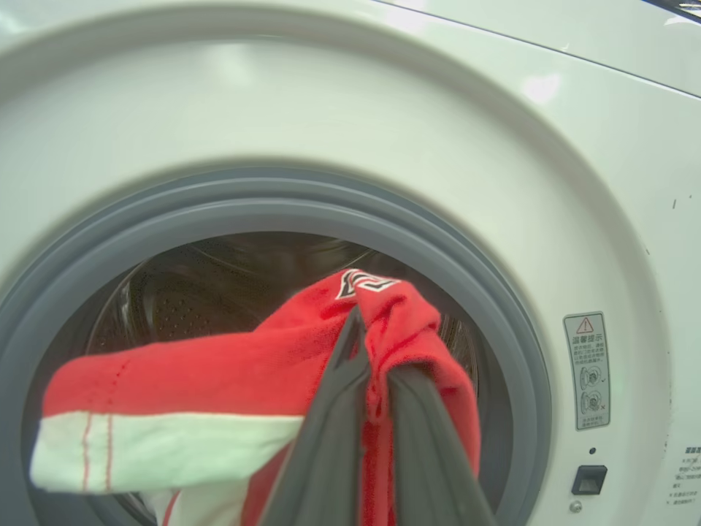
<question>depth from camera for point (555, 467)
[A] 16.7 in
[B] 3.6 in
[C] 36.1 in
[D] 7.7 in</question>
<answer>[D]</answer>
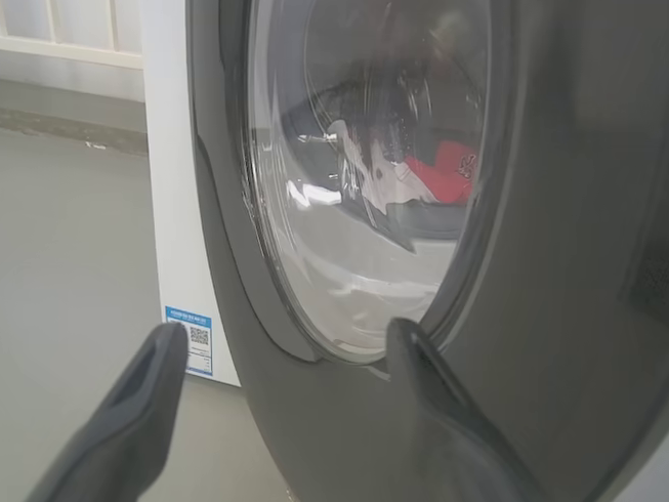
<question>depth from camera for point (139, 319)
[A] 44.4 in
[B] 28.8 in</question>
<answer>[B]</answer>
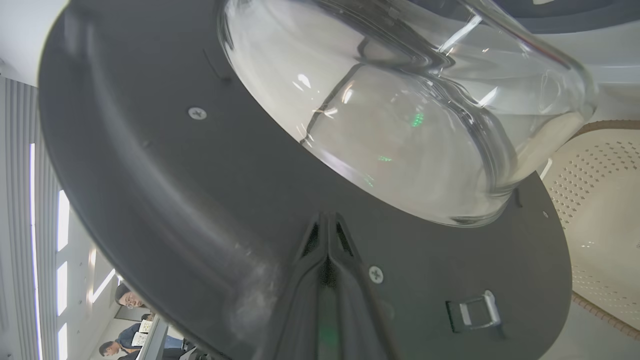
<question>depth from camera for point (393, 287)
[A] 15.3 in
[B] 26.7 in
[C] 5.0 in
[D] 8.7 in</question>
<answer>[C]</answer>
